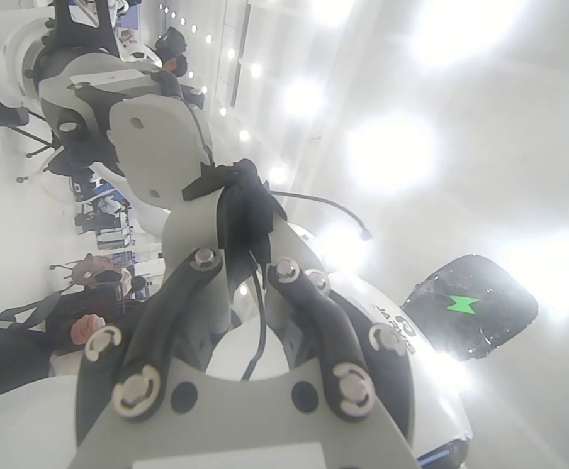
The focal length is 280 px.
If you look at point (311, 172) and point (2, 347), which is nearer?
point (2, 347)

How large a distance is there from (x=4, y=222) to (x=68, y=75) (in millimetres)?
2795

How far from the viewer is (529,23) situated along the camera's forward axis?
2658mm

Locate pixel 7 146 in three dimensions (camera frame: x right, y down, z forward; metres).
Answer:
(-2.296, -0.726, 1.978)

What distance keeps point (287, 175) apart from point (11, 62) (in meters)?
5.21

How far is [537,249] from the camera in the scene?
114.82 inches

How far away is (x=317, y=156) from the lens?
4.71m

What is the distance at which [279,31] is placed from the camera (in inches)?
182.31

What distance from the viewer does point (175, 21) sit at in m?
5.76

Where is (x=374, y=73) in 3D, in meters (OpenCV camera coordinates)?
(1.212, -2.259, 3.767)

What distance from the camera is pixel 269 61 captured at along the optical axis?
16.323ft

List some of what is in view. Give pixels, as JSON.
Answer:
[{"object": "zip tie", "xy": [327, 202]}]

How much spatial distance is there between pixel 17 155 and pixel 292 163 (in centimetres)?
394.8

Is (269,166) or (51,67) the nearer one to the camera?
(51,67)

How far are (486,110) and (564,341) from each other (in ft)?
7.24

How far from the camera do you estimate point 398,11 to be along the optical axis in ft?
11.18

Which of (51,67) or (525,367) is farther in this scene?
(525,367)

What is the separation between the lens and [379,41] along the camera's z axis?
11.939ft
